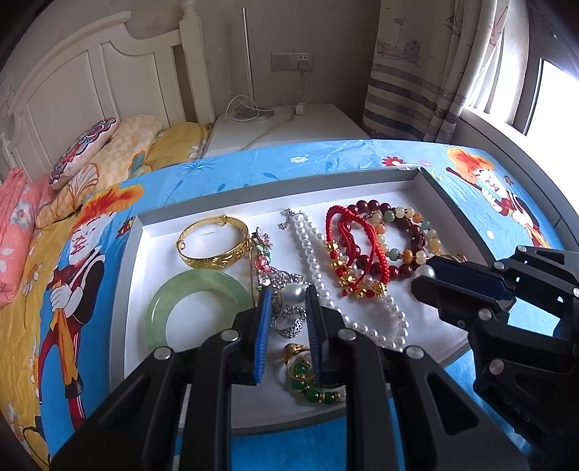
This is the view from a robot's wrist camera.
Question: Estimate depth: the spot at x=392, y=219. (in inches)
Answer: 7.0in

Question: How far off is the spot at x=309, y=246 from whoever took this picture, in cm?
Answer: 17.2cm

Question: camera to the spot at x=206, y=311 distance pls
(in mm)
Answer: 145mm

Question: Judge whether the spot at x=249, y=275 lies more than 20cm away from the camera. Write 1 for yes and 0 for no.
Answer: 0

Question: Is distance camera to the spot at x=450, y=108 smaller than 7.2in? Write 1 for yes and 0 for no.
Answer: 0

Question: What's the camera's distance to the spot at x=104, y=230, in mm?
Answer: 203mm

